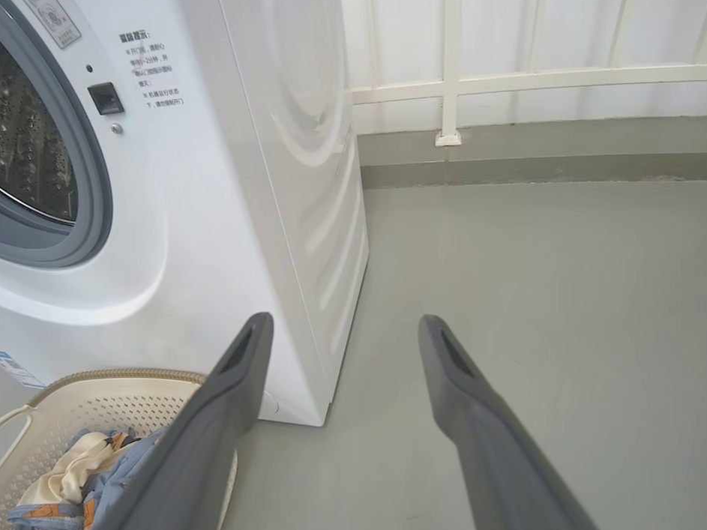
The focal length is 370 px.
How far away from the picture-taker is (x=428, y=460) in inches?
18.83

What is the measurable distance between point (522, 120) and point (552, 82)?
209 mm

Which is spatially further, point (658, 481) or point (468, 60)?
point (468, 60)

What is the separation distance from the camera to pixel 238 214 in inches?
11.70

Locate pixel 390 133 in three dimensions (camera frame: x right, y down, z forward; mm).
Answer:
(116, -416, 1190)

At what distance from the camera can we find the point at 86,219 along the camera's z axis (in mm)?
348

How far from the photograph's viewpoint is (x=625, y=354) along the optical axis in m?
0.564

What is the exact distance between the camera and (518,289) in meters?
0.700

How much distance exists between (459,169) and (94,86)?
0.892 m

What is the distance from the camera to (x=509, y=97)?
3.666ft

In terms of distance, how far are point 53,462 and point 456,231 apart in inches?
32.47

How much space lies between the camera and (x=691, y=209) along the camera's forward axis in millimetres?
820

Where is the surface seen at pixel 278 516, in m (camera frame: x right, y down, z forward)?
(-0.090, 0.302, 0.445)

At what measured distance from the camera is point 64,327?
460 millimetres

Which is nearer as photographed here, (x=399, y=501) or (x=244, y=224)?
(x=244, y=224)

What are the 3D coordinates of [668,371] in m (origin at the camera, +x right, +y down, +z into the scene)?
(0.439, 0.148, 0.532)

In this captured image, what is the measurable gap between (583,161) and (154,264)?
0.984 m

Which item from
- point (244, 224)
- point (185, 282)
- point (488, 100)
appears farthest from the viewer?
point (488, 100)

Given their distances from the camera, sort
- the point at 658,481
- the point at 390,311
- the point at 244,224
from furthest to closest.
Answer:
1. the point at 390,311
2. the point at 658,481
3. the point at 244,224

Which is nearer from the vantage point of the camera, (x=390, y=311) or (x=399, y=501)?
(x=399, y=501)

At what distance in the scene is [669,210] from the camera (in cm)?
82.7

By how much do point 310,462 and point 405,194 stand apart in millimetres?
738

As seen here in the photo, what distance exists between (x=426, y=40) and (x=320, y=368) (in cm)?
89.7
